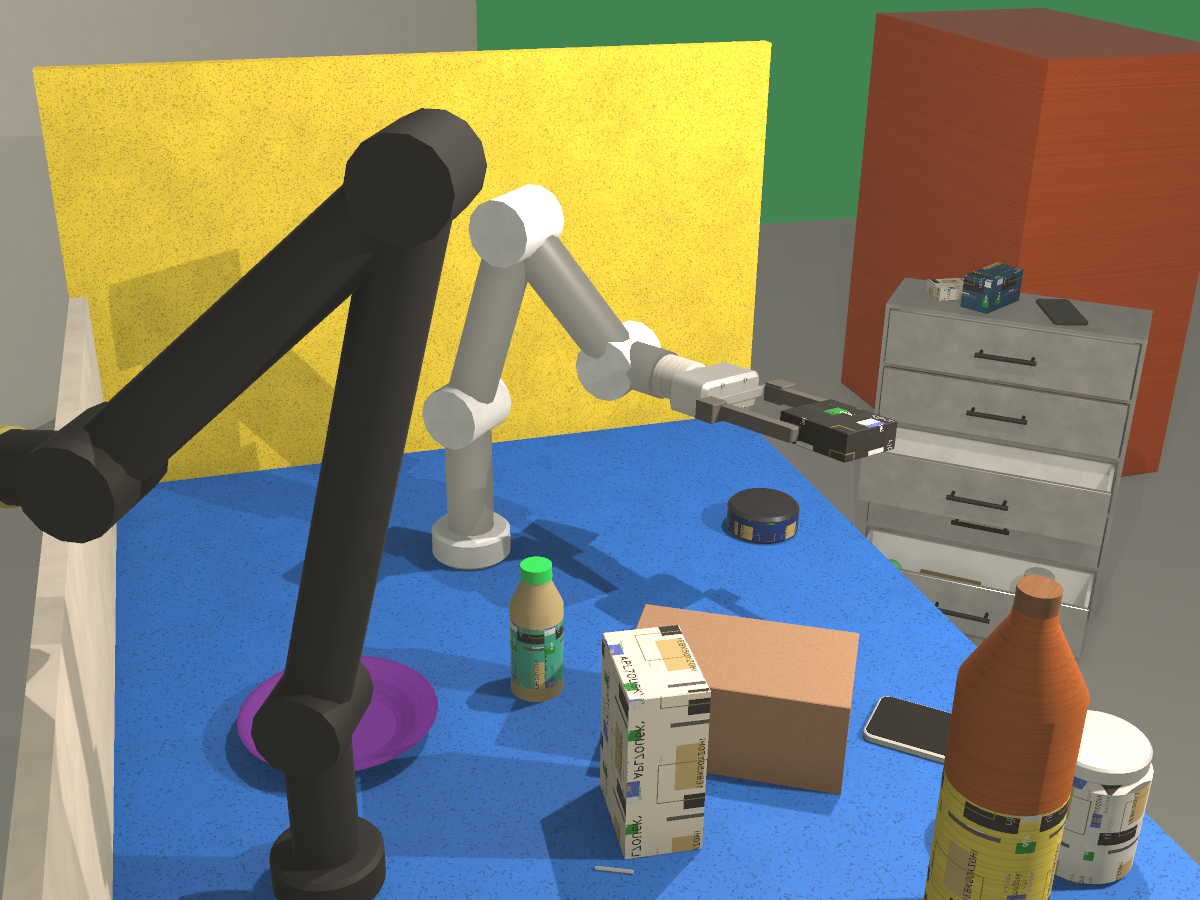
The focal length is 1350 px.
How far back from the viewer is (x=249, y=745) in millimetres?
1199

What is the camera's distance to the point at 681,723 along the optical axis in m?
1.059

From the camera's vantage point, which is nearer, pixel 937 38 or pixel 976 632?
pixel 976 632

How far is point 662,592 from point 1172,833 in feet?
4.883

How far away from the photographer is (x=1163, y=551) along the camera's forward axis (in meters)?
3.425

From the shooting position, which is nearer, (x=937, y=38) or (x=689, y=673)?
(x=689, y=673)

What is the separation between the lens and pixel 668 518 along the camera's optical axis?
1.643m

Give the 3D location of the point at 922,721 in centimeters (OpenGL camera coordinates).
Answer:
(30.2, -25.4, -126.7)

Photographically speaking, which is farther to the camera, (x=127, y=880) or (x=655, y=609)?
(x=655, y=609)

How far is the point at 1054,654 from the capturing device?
35.39 inches

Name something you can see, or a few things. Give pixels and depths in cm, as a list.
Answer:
- bottle (536, 633): 126.8 cm

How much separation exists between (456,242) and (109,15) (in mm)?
2805

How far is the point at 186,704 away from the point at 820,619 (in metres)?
0.649

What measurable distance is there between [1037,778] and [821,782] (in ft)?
0.964

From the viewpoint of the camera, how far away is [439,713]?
1.282 meters

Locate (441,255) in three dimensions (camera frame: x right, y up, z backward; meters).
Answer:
(-0.098, 0.120, -0.834)

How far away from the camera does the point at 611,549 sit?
1.572 m

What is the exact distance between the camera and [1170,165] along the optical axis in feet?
11.219
